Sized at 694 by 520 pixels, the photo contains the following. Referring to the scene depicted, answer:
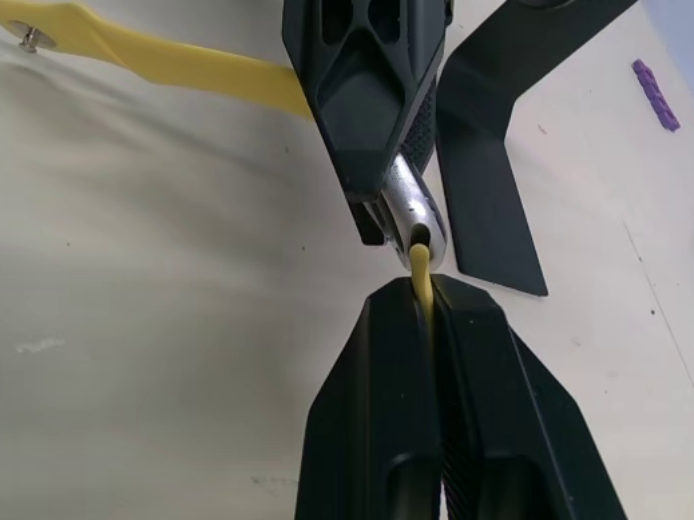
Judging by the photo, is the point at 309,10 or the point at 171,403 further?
the point at 171,403

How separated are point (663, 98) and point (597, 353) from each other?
467 millimetres

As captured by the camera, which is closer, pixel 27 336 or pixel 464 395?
pixel 464 395

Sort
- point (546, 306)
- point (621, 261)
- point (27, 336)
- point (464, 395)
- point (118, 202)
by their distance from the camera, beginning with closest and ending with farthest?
point (464, 395) → point (27, 336) → point (118, 202) → point (546, 306) → point (621, 261)

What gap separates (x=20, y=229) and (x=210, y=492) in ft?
0.25

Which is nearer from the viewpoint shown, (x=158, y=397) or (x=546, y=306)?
(x=158, y=397)

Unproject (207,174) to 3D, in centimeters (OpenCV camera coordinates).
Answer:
(-4.3, -2.7, 16.7)

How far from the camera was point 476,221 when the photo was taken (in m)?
0.24

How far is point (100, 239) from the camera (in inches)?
5.45

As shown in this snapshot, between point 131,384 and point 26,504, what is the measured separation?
3.0 cm

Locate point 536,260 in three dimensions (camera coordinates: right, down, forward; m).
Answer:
(0.092, 0.000, 0.254)

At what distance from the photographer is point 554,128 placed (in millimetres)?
348

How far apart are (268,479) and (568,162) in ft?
0.93

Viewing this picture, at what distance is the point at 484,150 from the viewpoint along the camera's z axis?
27.4 centimetres

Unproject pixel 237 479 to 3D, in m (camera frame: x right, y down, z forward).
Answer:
(-0.026, 0.053, 0.131)

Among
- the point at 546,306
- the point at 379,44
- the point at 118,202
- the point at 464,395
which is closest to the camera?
the point at 464,395

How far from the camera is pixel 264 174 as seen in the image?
0.589ft

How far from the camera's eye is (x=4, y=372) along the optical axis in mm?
114

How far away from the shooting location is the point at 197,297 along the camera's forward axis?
0.15 m

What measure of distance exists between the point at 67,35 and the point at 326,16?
81mm

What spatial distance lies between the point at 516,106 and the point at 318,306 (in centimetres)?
22.9

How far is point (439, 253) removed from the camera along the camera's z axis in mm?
96

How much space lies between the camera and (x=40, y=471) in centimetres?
11.0
